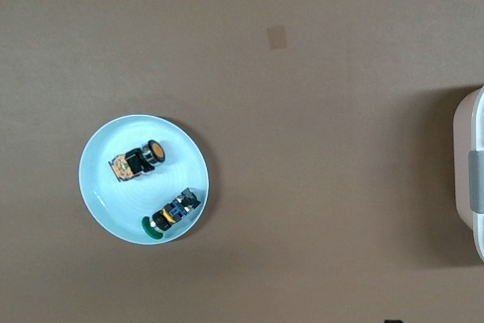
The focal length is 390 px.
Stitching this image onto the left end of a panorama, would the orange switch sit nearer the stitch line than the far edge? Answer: no
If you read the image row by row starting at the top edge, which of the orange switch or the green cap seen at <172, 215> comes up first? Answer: the orange switch
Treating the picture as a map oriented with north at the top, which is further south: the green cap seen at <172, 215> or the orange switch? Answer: the green cap
